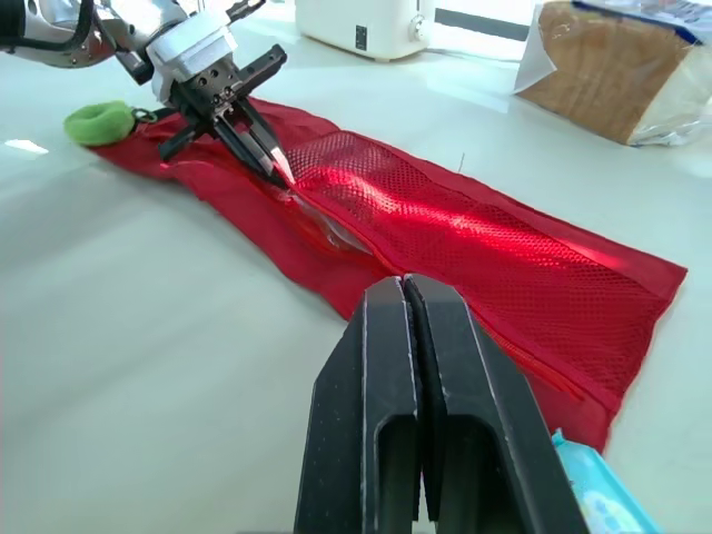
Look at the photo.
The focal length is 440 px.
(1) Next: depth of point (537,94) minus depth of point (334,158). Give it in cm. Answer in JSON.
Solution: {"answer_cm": 14.6}
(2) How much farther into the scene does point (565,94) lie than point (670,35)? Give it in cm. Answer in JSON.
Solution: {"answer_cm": 9.3}
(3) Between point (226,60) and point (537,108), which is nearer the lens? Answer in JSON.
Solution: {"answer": "point (226,60)"}
